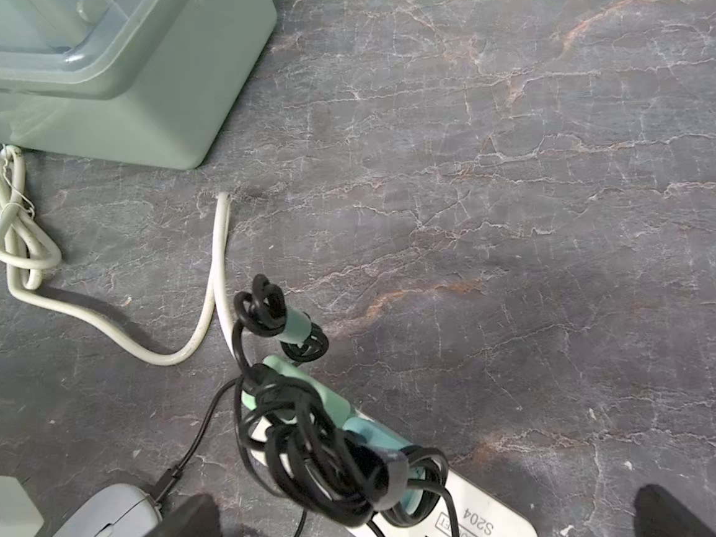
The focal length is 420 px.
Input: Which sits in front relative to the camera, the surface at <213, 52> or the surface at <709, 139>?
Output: The surface at <709, 139> is closest.
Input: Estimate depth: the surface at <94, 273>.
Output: It's roughly 0.383 m from the lens.
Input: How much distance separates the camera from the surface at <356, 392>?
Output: Its depth is about 0.270 m.
